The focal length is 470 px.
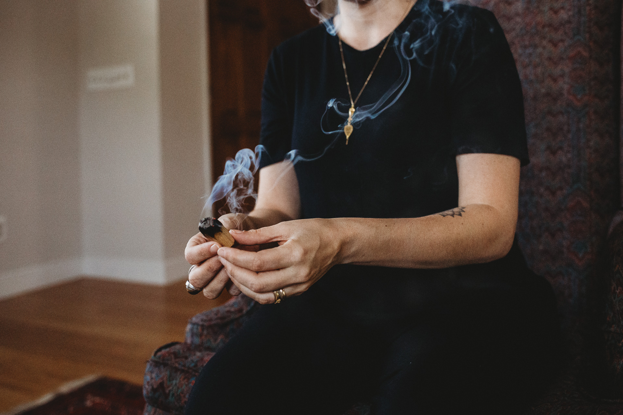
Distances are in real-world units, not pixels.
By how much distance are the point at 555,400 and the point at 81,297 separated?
280 cm

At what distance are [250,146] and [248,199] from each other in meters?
1.96

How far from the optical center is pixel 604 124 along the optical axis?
1060mm

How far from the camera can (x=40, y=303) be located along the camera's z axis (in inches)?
108

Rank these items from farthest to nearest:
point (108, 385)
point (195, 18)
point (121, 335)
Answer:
1. point (195, 18)
2. point (121, 335)
3. point (108, 385)

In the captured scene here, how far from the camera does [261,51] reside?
12.2 feet

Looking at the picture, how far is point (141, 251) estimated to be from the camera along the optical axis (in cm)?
323

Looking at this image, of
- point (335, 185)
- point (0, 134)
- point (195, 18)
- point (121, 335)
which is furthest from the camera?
point (195, 18)

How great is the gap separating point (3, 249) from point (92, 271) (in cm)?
66

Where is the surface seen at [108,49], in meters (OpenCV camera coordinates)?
(-1.38, -1.07, 3.20)

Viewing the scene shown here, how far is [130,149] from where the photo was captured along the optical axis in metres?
3.20

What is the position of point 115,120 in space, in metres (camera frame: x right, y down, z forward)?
(-1.34, -0.60, 3.22)

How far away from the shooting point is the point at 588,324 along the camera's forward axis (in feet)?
3.36

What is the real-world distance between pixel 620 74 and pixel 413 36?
0.53 metres

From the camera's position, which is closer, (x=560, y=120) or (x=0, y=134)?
(x=560, y=120)

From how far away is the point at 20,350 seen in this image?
6.75ft

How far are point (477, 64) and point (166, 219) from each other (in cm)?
270

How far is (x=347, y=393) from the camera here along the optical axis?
2.43 ft

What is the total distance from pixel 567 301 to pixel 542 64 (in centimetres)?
56

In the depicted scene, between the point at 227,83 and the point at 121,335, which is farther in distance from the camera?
the point at 227,83

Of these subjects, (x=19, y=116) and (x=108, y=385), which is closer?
(x=108, y=385)

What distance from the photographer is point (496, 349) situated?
2.28 ft

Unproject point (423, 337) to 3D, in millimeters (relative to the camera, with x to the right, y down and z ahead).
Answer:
(164, 191, 688)
